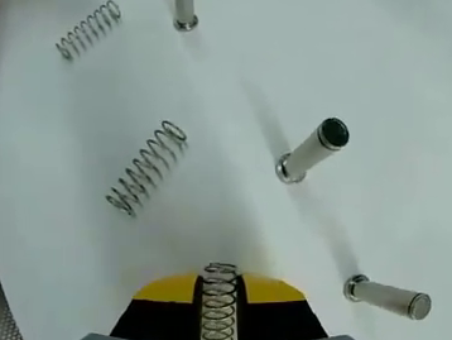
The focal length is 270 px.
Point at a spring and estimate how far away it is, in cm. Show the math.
Location: (158, 157)
Edge pixels: (118, 207), (178, 128)
Size in the image = √((178 − 118)² + (207 − 128)²) = 99 px
Actual size ≈ 5.4 cm
Distance from the camera = focal length × actual size / size in the image = 270 × 5.4 / 99 = 14.7 cm
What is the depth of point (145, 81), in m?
0.155
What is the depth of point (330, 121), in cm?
8.7
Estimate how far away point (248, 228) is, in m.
0.133
